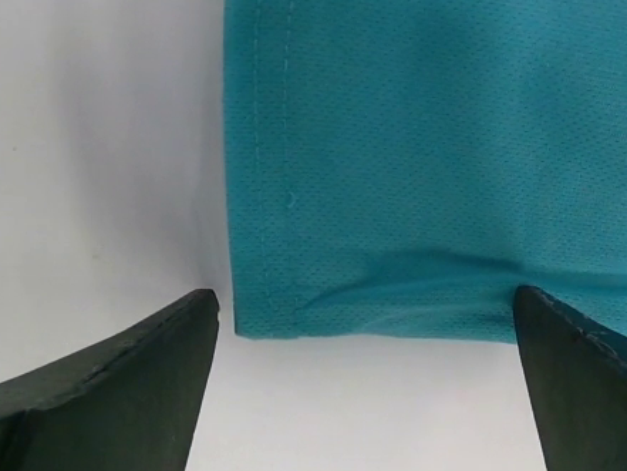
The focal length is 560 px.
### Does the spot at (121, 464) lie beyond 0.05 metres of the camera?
yes

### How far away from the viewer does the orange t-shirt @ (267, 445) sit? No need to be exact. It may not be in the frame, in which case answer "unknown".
unknown

